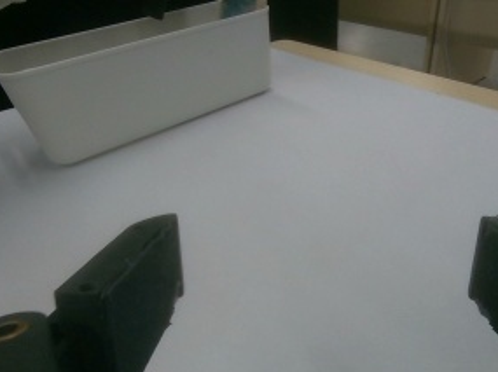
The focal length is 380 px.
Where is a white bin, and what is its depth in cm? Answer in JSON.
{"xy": [102, 84], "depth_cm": 34.9}
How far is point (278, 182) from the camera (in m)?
0.324
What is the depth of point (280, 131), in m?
0.393
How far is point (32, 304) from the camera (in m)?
0.239
